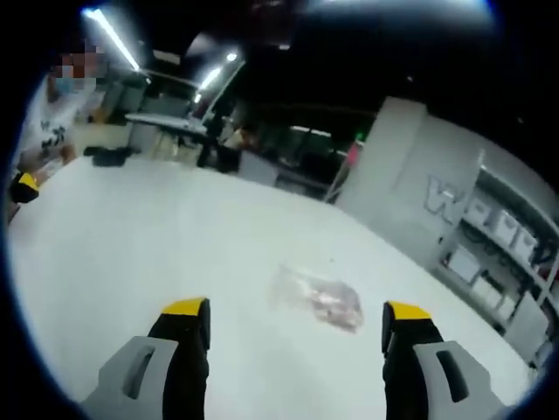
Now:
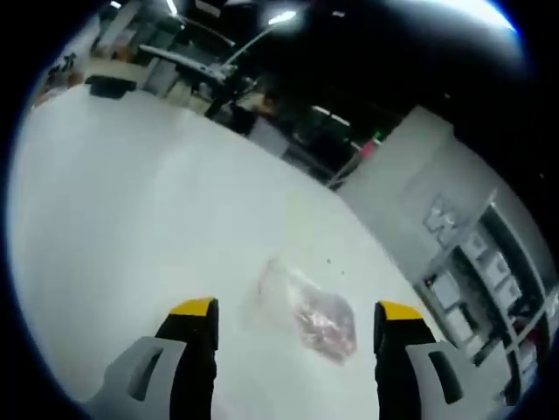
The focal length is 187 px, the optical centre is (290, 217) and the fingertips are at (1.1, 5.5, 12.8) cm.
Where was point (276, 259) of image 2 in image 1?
[284, 264]
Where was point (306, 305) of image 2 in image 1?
[314, 291]
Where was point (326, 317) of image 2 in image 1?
[332, 297]
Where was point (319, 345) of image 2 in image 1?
[330, 318]
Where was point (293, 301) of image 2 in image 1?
[303, 289]
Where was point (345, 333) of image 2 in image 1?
[351, 305]
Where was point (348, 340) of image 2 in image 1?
[354, 311]
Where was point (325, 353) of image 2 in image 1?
[337, 324]
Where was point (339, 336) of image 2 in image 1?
[345, 308]
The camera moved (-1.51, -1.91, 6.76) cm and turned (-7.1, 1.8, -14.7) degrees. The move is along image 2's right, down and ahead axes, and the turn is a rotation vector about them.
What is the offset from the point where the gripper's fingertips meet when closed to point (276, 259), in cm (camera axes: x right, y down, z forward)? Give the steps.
Same point in image 1: (284, 264)
Lens distortion: small
With the camera's turn undone = (284, 264) rotated by (7.1, -1.8, 14.7) degrees = (270, 237)
Shift in y = 237 - 259 = -22 px
Pixels from centre = 237 - 217 = 20 px
Depth = (focal length * move down - pixels from centre * move ahead) / shift = (187 * (-1.91) - 20 * 6.76) / (-22) = (-357.17 - 135.2) / (-22) = -492.37 / (-22) = 22.4 cm
Right of the camera = (x - centre x) * depth / focal length = (276 - 290) * 22.4 / 187 = -1.7 cm
Down from the camera = (y - centre y) * depth / focal length = (259 - 217) * 22.4 / 187 = 5.0 cm
Offset = (right, down, depth) - fingertips = (-1.7, 5.0, 22.4) - (1.1, 5.5, 12.8) = (-2.8, -0.5, 9.6) cm
Between the fingers? no
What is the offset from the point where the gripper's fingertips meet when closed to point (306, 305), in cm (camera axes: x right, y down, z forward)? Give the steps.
Same point in image 1: (314, 291)
Lens distortion: small
With the camera's turn undone = (314, 291) rotated by (7.1, -1.8, 14.7) degrees = (291, 268)
Shift in y = 268 - 305 = -37 px
Pixels from centre = 268 - 217 = 51 px
Depth = (focal length * move down - pixels from centre * move ahead) / shift = (187 * (-1.91) - 51 * 6.76) / (-37) = (-357.17 - 344.76) / (-37) = -701.93 / (-37) = 19.0 cm
Right of the camera ≈ 1.7 cm
Down from the camera ≈ 9.8 cm
Offset = (right, down, depth) - fingertips = (1.7, 9.8, 19.0) - (1.1, 5.5, 12.8) = (0.6, 4.3, 6.2) cm
Between the fingers? no
